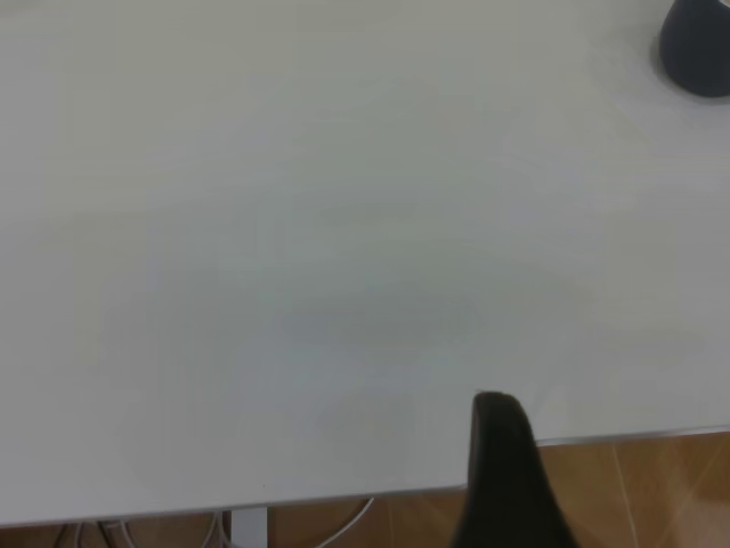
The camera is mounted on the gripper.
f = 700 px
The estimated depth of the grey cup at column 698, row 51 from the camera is 21.5 inches.
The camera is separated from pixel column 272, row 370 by 18.7 inches.
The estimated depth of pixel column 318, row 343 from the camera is 19.0 inches.
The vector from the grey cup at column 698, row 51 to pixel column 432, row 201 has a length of 9.4 inches.
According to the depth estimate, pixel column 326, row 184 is 21.4 inches from the camera.
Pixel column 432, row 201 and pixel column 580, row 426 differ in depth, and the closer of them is pixel column 580, row 426.
